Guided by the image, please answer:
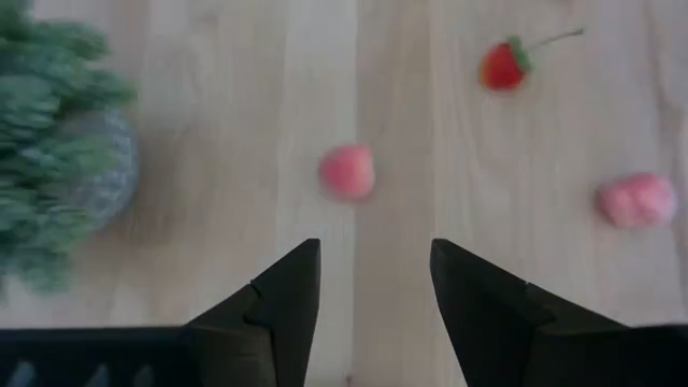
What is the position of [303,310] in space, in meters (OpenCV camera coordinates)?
(-0.010, 0.027, 0.081)

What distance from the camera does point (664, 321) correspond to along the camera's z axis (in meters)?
0.193

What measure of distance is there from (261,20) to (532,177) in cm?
20.0

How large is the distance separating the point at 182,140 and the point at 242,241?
75 mm

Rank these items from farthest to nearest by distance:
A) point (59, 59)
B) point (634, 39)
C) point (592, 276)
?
1. point (634, 39)
2. point (592, 276)
3. point (59, 59)

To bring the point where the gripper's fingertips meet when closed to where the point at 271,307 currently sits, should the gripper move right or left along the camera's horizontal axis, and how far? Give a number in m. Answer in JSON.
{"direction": "left", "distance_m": 0.024}

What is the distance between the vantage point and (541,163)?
0.689ft

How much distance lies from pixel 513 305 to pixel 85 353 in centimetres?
6.4

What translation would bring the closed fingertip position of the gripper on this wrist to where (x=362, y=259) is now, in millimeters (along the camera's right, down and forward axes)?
(-1, 18, 93)

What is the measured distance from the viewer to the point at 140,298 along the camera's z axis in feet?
0.663

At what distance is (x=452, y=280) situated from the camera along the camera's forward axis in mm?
88

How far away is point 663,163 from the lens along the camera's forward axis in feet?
0.681

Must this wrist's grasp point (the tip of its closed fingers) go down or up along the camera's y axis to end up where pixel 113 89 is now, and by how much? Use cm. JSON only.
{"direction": "up", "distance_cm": 6.3}

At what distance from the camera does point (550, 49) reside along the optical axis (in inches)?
8.77

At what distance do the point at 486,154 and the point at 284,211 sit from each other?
0.418 feet

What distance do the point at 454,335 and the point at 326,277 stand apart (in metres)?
0.120

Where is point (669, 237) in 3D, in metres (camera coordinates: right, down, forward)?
(0.188, 0.024, 0.200)

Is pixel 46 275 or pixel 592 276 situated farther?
pixel 592 276

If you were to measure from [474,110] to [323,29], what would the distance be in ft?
0.365

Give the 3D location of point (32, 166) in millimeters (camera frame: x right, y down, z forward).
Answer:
(-115, -11, 126)

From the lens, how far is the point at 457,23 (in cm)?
22.7

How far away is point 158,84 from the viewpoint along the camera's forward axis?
0.734ft

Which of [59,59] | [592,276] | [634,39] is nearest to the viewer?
[59,59]

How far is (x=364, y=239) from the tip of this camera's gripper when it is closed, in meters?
0.095

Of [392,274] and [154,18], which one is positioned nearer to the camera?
[392,274]

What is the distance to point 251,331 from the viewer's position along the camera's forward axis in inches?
2.16
